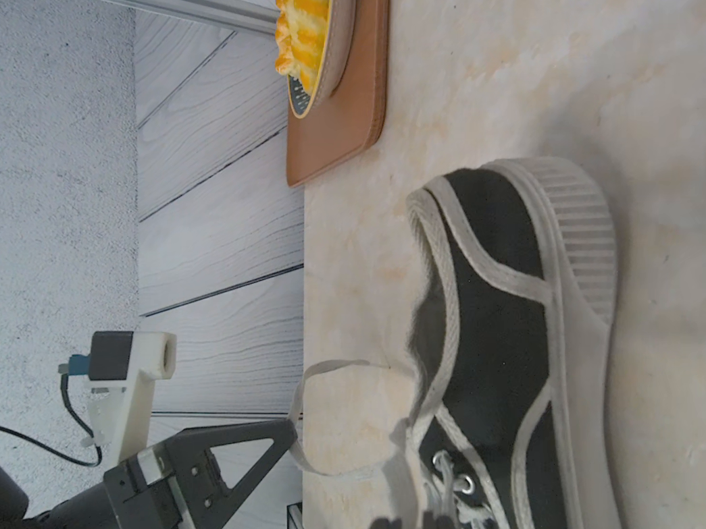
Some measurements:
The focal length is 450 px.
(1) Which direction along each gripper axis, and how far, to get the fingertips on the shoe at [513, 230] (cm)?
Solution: 3.7cm right; 2.3cm up; 9.6cm forward
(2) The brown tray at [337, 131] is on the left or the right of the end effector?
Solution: left
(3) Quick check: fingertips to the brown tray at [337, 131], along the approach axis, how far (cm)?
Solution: 43.4cm
